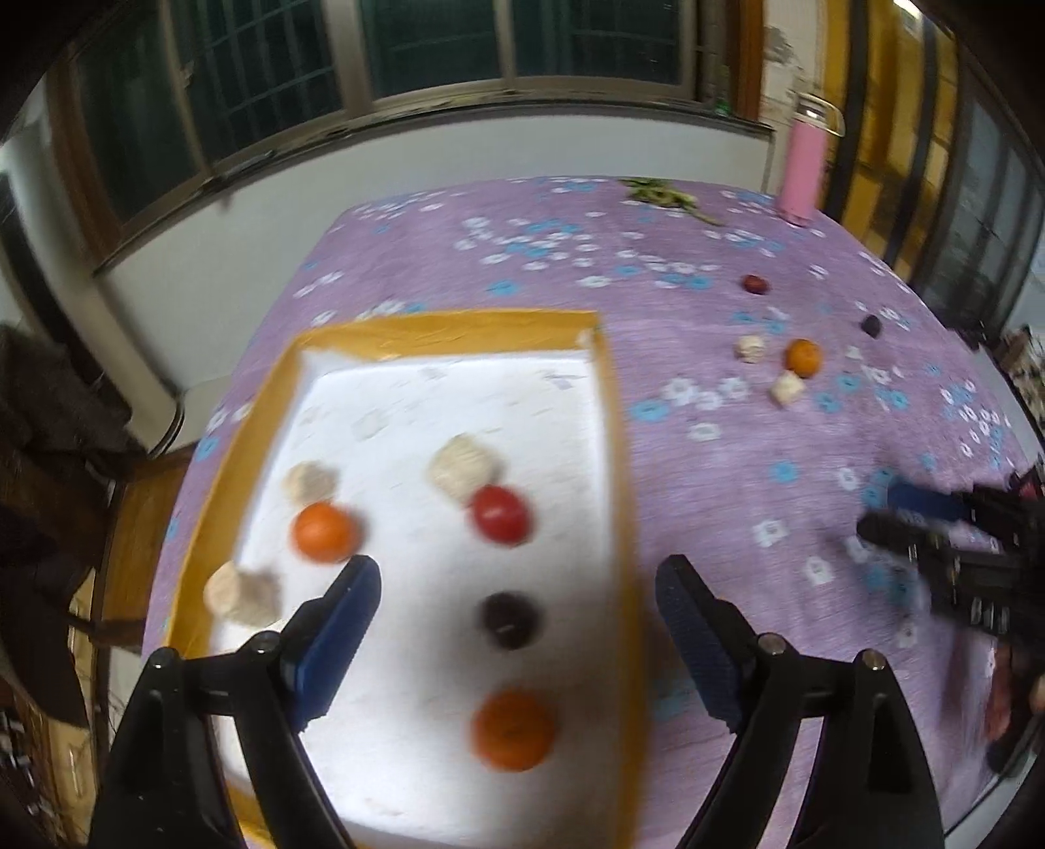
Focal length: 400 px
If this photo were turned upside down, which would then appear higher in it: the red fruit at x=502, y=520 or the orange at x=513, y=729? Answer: the orange
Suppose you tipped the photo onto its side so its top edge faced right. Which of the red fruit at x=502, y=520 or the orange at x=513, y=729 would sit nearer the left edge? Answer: the orange
